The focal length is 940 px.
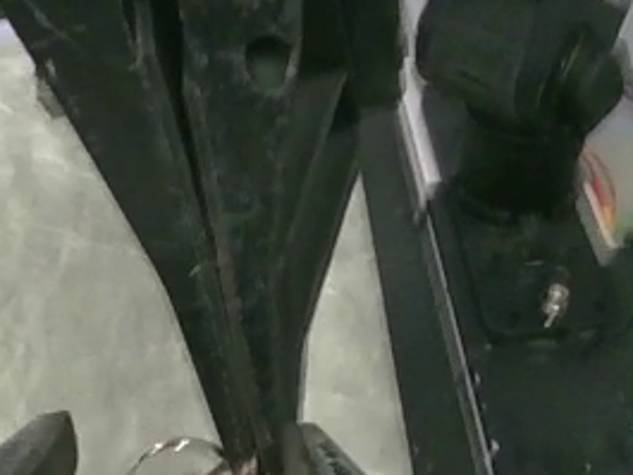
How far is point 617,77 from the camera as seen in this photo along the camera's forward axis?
43.3 cm

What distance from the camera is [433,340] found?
473 mm

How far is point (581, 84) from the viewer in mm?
418

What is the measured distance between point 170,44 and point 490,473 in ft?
1.04

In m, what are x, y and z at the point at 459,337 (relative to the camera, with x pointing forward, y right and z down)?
(0.470, 0.070, 0.050)

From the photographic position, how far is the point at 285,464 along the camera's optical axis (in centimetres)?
16.5

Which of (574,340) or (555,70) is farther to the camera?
(574,340)

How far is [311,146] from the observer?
0.18 metres

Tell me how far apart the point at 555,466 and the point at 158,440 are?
7.12 inches

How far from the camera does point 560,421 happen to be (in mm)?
430

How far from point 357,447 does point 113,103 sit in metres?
0.31

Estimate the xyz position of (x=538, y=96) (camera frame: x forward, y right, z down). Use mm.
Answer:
(421, 94, -59)

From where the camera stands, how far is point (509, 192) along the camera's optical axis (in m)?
0.50

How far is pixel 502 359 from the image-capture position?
45.6cm

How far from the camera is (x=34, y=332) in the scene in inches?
19.30

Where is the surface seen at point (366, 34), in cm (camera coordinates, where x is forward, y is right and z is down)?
(18.4, 0.9, -3.8)

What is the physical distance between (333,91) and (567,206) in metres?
0.35

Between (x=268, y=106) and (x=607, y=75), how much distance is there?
313 millimetres
